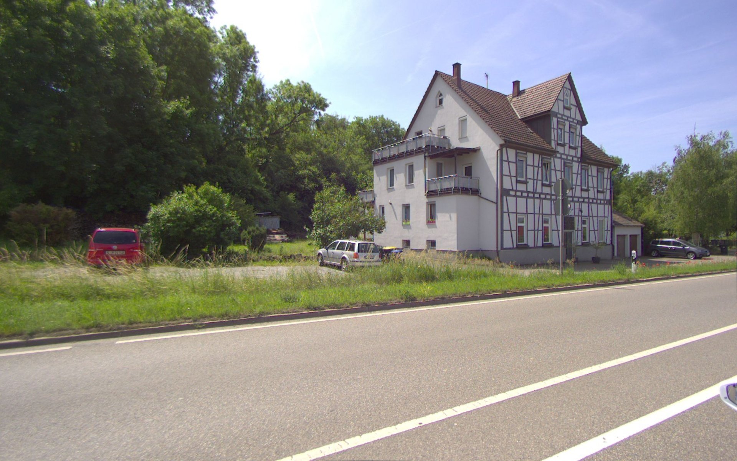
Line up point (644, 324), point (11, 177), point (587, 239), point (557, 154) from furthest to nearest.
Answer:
1. point (587, 239)
2. point (557, 154)
3. point (11, 177)
4. point (644, 324)

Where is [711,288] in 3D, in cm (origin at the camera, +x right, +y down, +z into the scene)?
(992, 154, 1103)

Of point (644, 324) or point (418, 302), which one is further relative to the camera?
point (418, 302)

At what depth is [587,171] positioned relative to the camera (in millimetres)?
32371

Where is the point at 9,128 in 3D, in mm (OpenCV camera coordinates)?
(-20443, -5671, 21341)

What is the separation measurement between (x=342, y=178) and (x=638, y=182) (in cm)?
4826

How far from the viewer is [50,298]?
6.04m

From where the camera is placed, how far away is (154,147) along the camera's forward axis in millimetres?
26526

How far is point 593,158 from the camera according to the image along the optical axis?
31814 mm

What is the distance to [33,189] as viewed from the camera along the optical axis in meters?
22.8

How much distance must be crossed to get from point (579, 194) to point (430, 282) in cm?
2758

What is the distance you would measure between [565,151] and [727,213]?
2563 centimetres

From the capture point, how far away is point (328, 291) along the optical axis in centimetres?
752

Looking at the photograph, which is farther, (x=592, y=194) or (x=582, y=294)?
(x=592, y=194)

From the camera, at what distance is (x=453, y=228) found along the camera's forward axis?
2541 cm

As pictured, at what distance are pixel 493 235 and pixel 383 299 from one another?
1955 centimetres

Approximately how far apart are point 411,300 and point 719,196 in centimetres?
4953

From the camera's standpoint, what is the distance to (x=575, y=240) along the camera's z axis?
3103cm

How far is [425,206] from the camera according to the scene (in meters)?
27.7

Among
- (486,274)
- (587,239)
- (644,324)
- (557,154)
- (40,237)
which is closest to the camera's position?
(644,324)

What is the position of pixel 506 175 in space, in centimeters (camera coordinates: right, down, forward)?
(925, -381, 2583)

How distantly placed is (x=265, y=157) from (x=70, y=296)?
160ft

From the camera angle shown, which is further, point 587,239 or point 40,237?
point 587,239
